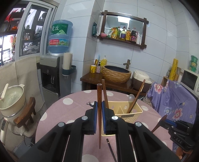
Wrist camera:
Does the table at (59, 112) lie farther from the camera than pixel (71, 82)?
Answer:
No.
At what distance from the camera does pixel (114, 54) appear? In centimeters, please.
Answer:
113.7 cm.
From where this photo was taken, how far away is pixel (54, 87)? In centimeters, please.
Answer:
78.4 cm.
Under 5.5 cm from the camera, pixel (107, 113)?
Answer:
No.
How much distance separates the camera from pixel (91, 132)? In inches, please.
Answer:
2.5 in.
